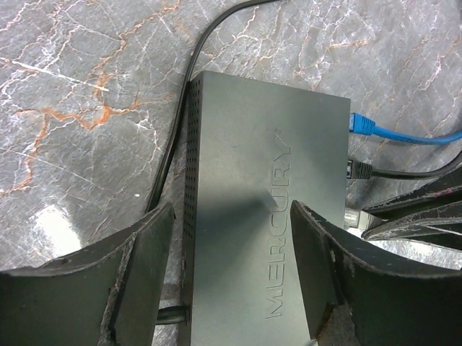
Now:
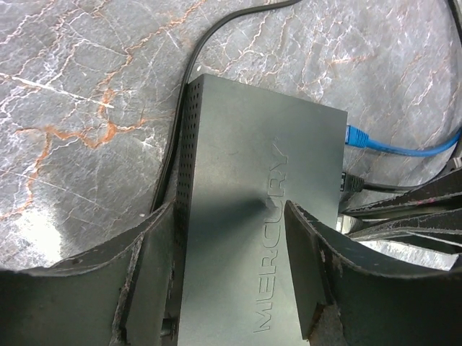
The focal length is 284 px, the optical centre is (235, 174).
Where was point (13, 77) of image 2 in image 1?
[13, 61]
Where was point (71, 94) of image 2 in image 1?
[67, 78]
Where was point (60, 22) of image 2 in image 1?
[57, 9]
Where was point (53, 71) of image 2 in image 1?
[51, 55]
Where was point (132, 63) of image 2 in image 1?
[126, 48]
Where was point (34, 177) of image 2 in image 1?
[33, 156]
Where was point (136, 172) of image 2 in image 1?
[131, 153]
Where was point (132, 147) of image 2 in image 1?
[127, 129]
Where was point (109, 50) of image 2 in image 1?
[104, 36]
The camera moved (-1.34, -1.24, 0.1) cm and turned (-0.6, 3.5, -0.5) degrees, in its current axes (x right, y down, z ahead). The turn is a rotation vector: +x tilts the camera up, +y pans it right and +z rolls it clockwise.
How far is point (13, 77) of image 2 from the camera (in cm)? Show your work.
In image 1: (13, 61)
Lens distortion: small
Corrected for the turn = (13, 61) rotated by (0.6, -3.5, 0.5) degrees = (-16, 49)
Parallax in x = -16 - 13 = -29 px
Pixels from centre = -16 - 235 = -251 px
Depth = (focal length × move right - pixels from centre × move ahead) / parallax = (284 × (-1.34) - (-251) × 0.1) / (-29) = (-380.56 - (-25.1)) / (-29) = -355.46 / (-29) = 12.3 cm
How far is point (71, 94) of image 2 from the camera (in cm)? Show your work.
In image 1: (67, 78)
Lens distortion: small
Corrected for the turn = (67, 78) rotated by (0.6, -3.5, 0.5) degrees = (43, 69)
Parallax in x = 43 - 71 = -28 px
Pixels from centre = 43 - 235 = -192 px
Depth = (focal length × move right - pixels from centre × move ahead) / parallax = (284 × (-1.34) - (-192) × 0.1) / (-28) = (-380.56 - (-19.2)) / (-28) = -361.36 / (-28) = 12.9 cm
